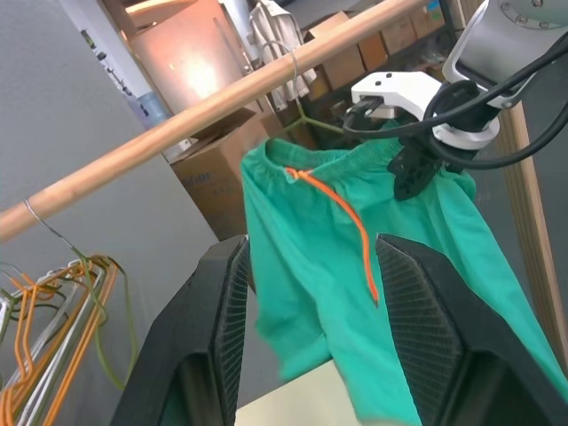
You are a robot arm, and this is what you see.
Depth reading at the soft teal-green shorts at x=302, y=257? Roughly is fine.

36 cm

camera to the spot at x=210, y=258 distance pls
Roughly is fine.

8 cm

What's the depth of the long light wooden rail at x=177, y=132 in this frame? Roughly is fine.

37 cm

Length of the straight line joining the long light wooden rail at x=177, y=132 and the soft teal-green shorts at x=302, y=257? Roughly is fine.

19 cm

